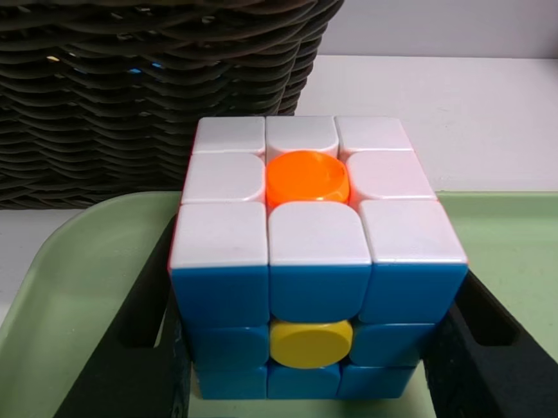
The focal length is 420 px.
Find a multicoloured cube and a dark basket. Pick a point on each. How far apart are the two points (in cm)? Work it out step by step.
Multicoloured cube: pixel (320, 261), depth ≈ 8.2 cm
Dark basket: pixel (31, 101), depth ≈ 11.9 cm
Difference across the image ≈ 8.9 cm
Depth difference = 11.9 − 8.2 = 3.7 cm
Distance = √(difference across the image² + depth difference²) = √(8.9² + 3.7²) = 9.6 cm
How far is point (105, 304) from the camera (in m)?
0.137
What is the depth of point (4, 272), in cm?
15.0
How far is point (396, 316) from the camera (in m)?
0.092
